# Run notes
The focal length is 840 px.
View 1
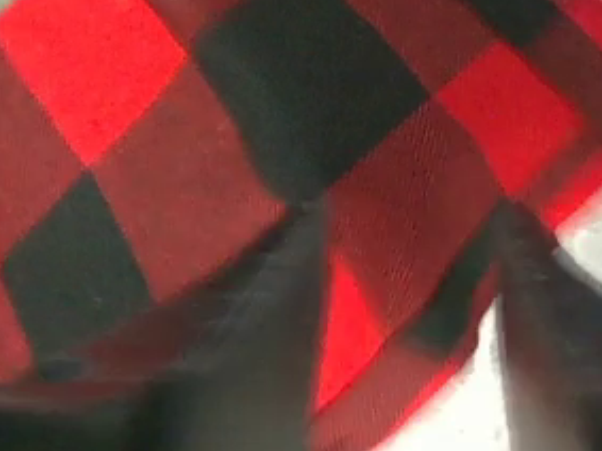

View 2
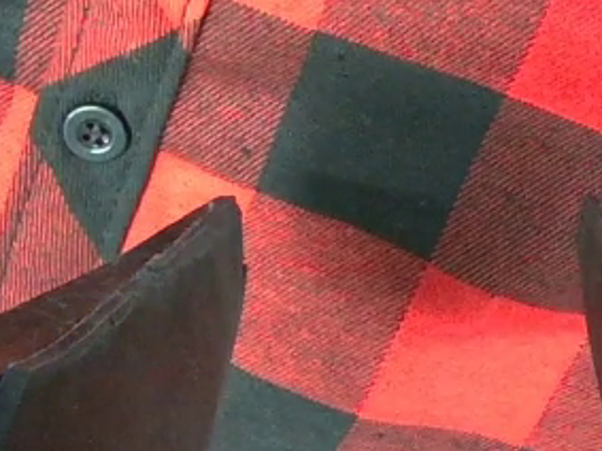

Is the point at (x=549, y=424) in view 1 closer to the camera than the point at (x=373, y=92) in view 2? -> Yes.
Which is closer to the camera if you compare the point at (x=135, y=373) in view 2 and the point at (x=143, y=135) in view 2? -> The point at (x=135, y=373) in view 2.
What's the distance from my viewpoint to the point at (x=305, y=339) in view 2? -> 189 mm.
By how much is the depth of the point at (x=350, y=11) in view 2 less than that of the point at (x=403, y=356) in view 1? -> 33 mm.
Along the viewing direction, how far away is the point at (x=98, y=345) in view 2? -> 96 mm.
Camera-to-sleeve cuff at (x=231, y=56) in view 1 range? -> 171 mm.
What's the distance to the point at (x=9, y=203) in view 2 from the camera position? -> 187 mm.
